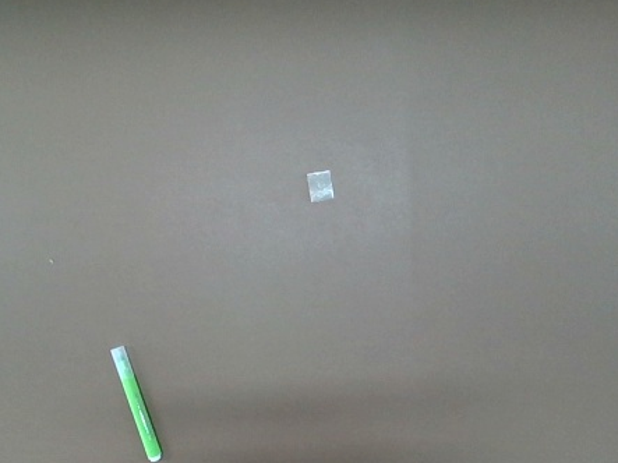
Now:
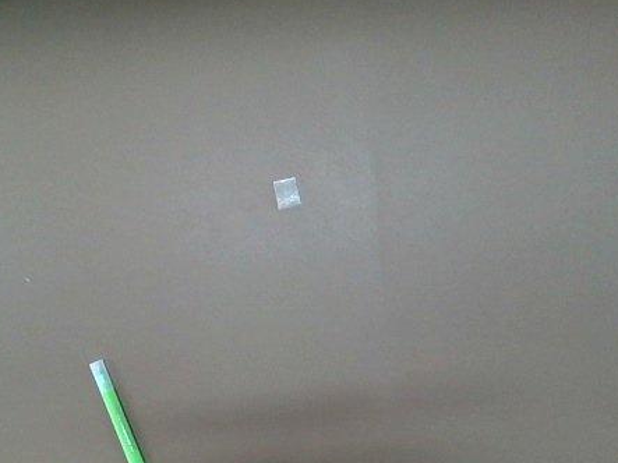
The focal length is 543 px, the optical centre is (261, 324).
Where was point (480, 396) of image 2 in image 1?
[505, 400]
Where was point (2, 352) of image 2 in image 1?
[21, 334]
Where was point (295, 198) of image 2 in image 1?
[328, 192]
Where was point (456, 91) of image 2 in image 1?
[498, 90]
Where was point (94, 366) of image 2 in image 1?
[115, 352]
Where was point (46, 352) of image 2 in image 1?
[67, 336]
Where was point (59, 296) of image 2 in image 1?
[83, 280]
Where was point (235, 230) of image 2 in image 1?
[265, 221]
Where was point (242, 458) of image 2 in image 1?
[261, 452]
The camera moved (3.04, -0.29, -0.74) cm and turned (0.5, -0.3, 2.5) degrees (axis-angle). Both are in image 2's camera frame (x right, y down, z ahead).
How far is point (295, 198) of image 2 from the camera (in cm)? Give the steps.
Same point in image 1: (328, 192)
Lens distortion: small
Corrected for the turn = (328, 192) rotated by (-0.5, 0.3, -2.5) degrees = (325, 194)
Parallax in x = 325 - 295 = 30 px
Pixels from centre = 325 - 261 = 64 px
Depth = (focal length × move right - pixels from centre × move ahead) / parallax = (543 × 3.04 - 64 × (-0.74)) / 30 = (1650.72 - (-47.36)) / 30 = 1698.08 / 30 = 56.6 cm
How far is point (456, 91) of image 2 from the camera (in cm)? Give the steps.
Same point in image 1: (498, 90)
Lens distortion: small
Corrected for the turn = (498, 90) rotated by (-0.5, 0.3, -2.5) degrees = (490, 85)
Parallax in x = 490 - 456 = 34 px
Pixels from centre = 490 - 261 = 229 px
Depth = (focal length × move right - pixels from centre × move ahead) / parallax = (543 × 3.04 - 229 × (-0.74)) / 34 = (1650.72 - (-169.46)) / 34 = 1820.18 / 34 = 53.5 cm
